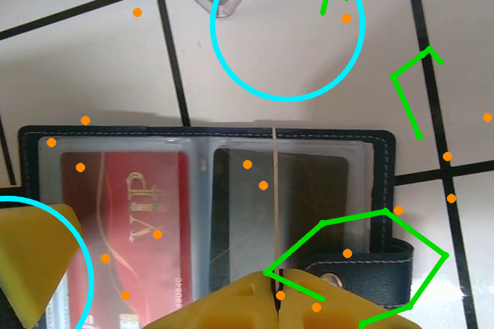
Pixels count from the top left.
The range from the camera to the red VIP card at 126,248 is 15.2 cm.
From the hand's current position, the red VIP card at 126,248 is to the left.
